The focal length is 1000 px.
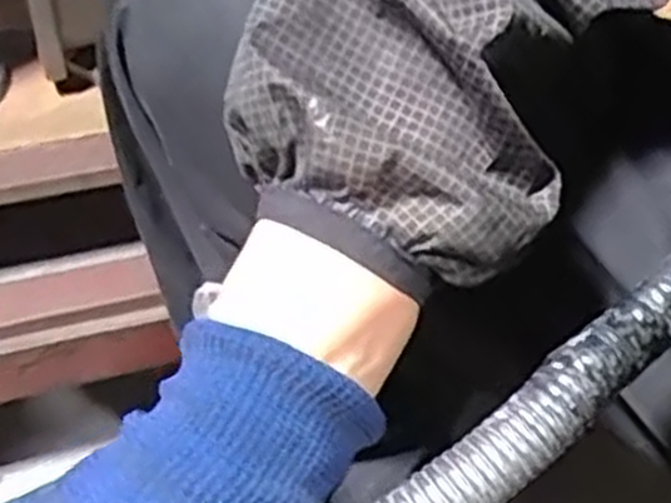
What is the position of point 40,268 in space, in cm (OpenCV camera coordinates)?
(-26.6, 1.6, 90.9)

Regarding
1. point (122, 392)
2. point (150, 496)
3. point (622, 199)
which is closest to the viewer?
point (150, 496)

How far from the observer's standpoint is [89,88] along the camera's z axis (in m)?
0.86

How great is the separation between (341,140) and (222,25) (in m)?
0.13

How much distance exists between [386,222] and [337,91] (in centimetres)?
4.1

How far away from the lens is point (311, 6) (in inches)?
11.43

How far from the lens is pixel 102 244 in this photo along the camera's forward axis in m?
0.91

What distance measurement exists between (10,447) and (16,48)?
0.37 m

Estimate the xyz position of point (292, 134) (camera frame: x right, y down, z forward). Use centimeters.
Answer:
(-1.2, -3.3, 28.4)

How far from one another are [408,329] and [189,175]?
0.13 metres

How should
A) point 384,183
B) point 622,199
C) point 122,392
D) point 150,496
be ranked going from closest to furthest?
point 150,496 < point 384,183 < point 622,199 < point 122,392

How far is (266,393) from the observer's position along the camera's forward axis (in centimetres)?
26.6

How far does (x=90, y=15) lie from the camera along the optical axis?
33.80 inches

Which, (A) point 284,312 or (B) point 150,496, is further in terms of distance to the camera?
(A) point 284,312

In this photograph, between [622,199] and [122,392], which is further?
[122,392]

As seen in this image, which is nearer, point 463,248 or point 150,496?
point 150,496

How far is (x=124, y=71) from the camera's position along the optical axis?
377 mm

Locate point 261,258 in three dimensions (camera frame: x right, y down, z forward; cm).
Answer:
(-2.1, 0.2, 28.9)

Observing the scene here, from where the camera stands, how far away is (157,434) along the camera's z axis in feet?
0.87

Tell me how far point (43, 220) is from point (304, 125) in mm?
638

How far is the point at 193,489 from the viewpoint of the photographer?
0.26 metres

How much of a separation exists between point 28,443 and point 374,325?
54.8cm

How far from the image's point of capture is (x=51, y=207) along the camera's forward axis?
853 millimetres
